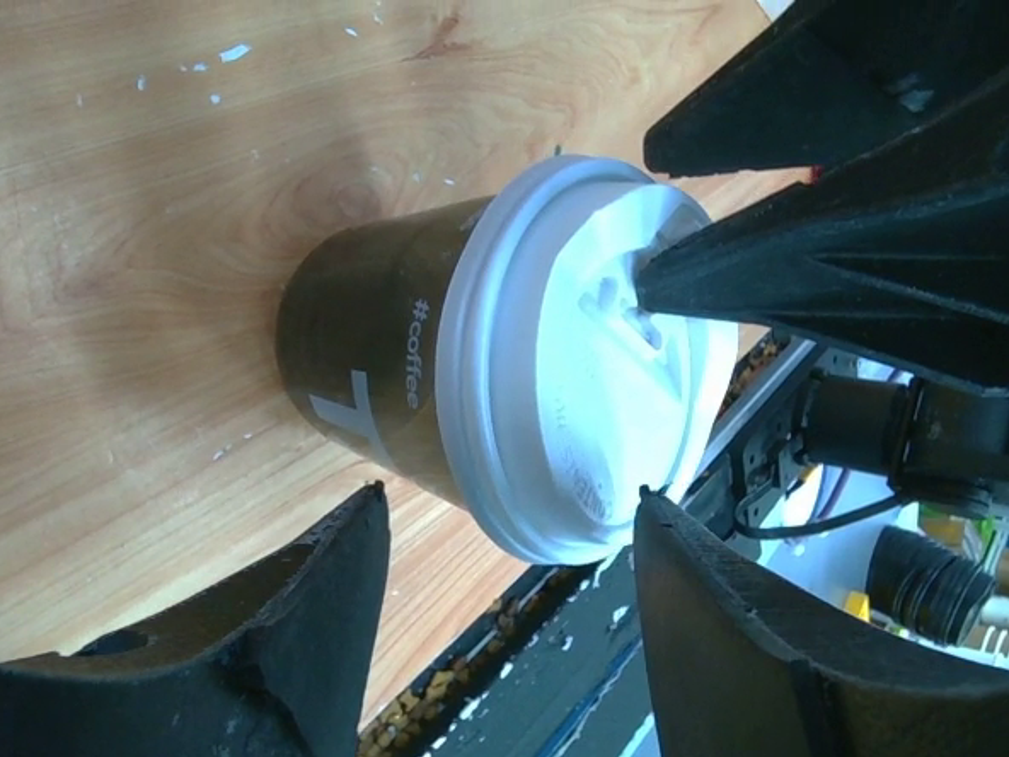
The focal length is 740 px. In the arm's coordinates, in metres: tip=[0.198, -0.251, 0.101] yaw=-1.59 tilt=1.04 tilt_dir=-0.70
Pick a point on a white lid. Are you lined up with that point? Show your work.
White lid: pixel (582, 382)
Spot straight below the gripper: (510, 502)
Gap right in the image ~ 0.010 m
Gap up in the image ~ 0.025 m
Image right, in the arm's axes = (cos(yaw), sin(yaw)) = (cos(-1.59), sin(-1.59)) = (-0.019, -1.000)
Image up, in the arm's axes = (-sin(yaw), cos(yaw)) = (1.000, -0.019)
Move = gap right * image right + gap up * image up = 0.010 * (-0.019, -1.000) + 0.025 * (1.000, -0.019) = (0.025, -0.010) m
Target = tip + move = (0.198, -0.251) + (0.025, -0.010) = (0.223, -0.261) m
Length of the move = sqrt(0.025**2 + (-0.010)**2) = 0.027 m
Lined up (within 0.02 m)? 0.027 >= 0.02, so no
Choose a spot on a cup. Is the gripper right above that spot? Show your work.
Cup: pixel (481, 362)
Spot straight below the gripper: (510, 502)
Gap right in the image ~ -0.012 m
Gap up in the image ~ 0.030 m
Image right, in the arm's axes = (cos(yaw), sin(yaw)) = (cos(-1.59), sin(-1.59)) = (-0.019, -1.000)
Image up, in the arm's axes = (-sin(yaw), cos(yaw)) = (1.000, -0.019)
Move = gap right * image right + gap up * image up = -0.012 * (-0.019, -1.000) + 0.030 * (1.000, -0.019) = (0.030, 0.011) m
Target = tip + move = (0.198, -0.251) + (0.030, 0.011) = (0.228, -0.240) m
Length of the move = sqrt(0.030**2 + 0.011**2) = 0.032 m
Lined up (within 0.02 m)? 0.032 >= 0.02, so no
